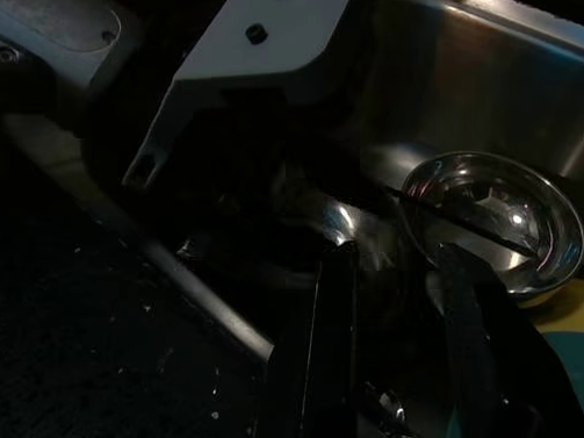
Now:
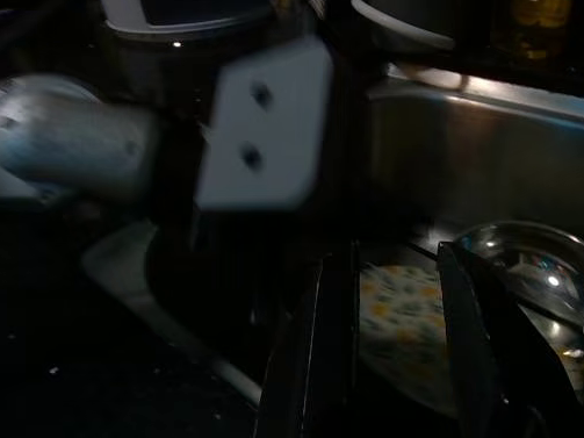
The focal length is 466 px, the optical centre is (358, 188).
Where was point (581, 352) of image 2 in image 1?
[532, 289]
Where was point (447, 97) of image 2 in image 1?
[445, 6]
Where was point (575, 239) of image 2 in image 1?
[545, 181]
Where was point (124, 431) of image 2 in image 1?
[30, 313]
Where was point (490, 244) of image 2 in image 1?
[462, 172]
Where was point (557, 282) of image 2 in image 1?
[521, 221]
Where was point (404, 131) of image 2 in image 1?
[392, 37]
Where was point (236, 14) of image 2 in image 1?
out of view
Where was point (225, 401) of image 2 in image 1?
[157, 292]
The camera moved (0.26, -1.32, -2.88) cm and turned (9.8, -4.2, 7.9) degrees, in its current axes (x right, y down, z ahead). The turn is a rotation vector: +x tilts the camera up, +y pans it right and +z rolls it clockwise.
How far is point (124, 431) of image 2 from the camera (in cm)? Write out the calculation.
Same point in image 1: (30, 313)
Lens distortion: small
Without the rotation = (30, 313) rotated by (-9.8, 4.2, -7.9) degrees = (84, 439)
Disparity in x = 84 - 124 = -40 px
Pixels from centre = 84 - 358 = -274 px
Depth = (focal length * move right - pixels from centre * move ahead) / disparity = (466 * 0.26 - (-274) * (-2.88)) / (-40) = (121.16 - 789.12) / (-40) = -667.96 / (-40) = 16.7 cm
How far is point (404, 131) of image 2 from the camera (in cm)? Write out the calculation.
Same point in image 1: (392, 37)
Lens distortion: small
Without the rotation = (392, 37) rotated by (-9.8, 4.2, -7.9) degrees = (409, 115)
Disparity in y = 115 - 131 = -16 px
Pixels from centre = 115 - 188 = -73 px
Depth = (focal length * move down - pixels from centre * move ahead) / disparity = (466 * (-1.32) - (-73) * (-2.88)) / (-16) = (-615.12 - 210.24) / (-16) = -825.36 / (-16) = 51.6 cm
